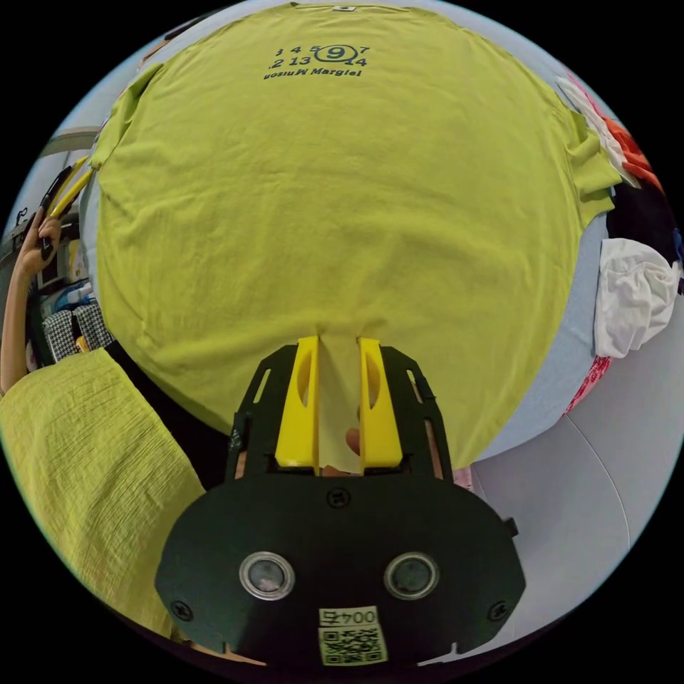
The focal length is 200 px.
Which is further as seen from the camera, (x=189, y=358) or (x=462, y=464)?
(x=462, y=464)

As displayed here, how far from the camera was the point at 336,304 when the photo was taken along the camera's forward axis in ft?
0.622

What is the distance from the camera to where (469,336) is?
0.665 ft

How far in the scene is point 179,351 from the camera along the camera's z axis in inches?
8.40

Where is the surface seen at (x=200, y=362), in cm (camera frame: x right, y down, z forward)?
(-18.5, 1.9, 22.2)

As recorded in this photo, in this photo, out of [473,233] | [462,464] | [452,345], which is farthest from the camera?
[462,464]

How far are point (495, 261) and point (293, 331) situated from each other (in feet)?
0.745

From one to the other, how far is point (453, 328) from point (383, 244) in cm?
11.6

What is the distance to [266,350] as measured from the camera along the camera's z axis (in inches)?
8.38

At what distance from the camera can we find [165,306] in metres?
0.186

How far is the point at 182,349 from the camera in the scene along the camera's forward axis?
21.2cm

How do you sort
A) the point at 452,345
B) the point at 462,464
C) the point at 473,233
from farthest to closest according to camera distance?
1. the point at 462,464
2. the point at 452,345
3. the point at 473,233

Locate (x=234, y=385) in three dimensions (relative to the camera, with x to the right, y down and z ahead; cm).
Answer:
(-14.3, 5.0, 24.1)

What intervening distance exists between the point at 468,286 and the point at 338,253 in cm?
13.6

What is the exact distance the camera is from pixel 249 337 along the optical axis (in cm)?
20.7

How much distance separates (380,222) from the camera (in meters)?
0.150

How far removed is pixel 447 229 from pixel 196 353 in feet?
1.027

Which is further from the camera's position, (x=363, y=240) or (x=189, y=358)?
(x=189, y=358)

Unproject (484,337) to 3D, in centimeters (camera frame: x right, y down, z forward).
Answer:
(17.0, -1.2, 20.3)

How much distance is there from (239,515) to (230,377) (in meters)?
0.230

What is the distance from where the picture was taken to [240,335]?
0.206 metres

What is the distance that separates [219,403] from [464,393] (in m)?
0.348

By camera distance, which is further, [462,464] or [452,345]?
[462,464]
